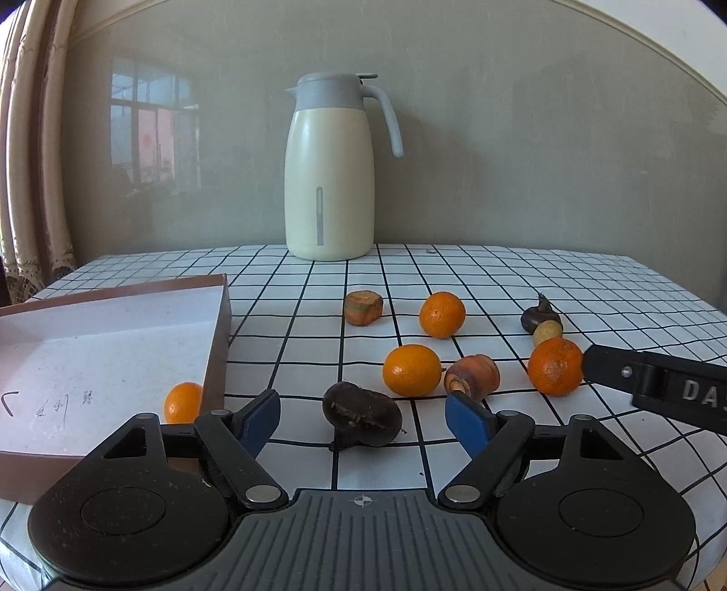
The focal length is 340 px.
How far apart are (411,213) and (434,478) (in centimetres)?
47.3

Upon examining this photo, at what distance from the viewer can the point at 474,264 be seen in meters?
0.459

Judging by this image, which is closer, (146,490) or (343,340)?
(146,490)

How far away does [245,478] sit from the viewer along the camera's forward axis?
65 millimetres

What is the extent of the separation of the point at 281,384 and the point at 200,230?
0.454 m

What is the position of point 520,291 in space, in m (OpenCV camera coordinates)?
(0.185, -0.027, 0.372)

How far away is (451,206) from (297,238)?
0.271 meters

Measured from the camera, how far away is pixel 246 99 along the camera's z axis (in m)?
0.462

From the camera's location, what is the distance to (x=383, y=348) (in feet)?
0.857

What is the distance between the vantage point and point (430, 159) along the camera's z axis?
1.684 feet

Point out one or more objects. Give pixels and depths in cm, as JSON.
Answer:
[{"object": "carrot-like stub", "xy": [473, 378], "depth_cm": 18.8}, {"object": "small orange", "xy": [183, 403], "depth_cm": 15.3}, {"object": "cream thermos jug", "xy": [328, 177], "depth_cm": 40.9}, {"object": "dark brown fruit", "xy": [362, 413], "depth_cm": 15.5}, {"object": "brown chunk", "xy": [362, 308], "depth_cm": 28.6}]

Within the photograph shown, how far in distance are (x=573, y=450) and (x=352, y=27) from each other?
0.620m

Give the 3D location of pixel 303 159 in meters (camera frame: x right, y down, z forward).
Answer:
(-0.078, -0.201, 0.405)

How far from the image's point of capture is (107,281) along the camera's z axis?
1.314 ft

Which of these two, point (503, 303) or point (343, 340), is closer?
point (343, 340)

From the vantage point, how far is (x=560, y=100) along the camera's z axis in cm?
45.7

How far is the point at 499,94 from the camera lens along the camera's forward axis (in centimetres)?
46.3

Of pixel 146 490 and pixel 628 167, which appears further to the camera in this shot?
pixel 628 167
